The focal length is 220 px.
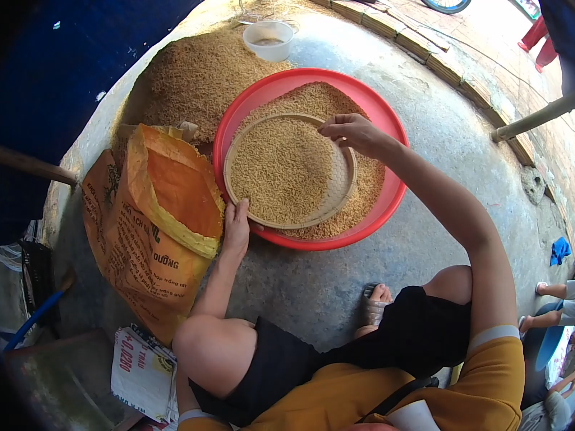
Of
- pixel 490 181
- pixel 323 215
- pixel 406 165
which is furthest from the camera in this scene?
pixel 490 181

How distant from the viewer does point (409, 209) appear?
583 mm

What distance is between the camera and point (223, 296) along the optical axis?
37.2 cm

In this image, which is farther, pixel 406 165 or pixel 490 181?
pixel 490 181

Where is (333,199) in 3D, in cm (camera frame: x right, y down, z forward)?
(9.0, -3.2, 42.9)

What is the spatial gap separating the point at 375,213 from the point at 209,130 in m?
0.51

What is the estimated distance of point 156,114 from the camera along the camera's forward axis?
1.730ft

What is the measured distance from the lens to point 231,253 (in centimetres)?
37.3

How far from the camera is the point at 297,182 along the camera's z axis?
431mm

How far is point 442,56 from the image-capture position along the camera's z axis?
22.52 inches

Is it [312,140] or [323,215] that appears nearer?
[323,215]

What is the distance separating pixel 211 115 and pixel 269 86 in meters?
0.18

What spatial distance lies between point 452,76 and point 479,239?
838 mm

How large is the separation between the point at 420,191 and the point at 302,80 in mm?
444

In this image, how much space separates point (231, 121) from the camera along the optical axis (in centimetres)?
49.5

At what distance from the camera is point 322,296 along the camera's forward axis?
0.56 metres

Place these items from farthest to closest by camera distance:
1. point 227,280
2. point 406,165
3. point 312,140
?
point 312,140 > point 227,280 > point 406,165

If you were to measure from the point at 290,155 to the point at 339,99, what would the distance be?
0.25 m

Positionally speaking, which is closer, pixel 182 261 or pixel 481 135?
pixel 182 261

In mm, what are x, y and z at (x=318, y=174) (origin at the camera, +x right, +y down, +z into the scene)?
(62, -83, 436)

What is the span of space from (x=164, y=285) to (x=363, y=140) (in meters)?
0.50

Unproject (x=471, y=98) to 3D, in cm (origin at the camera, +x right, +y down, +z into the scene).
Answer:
(76.3, -50.2, 58.6)

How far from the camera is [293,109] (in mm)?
518
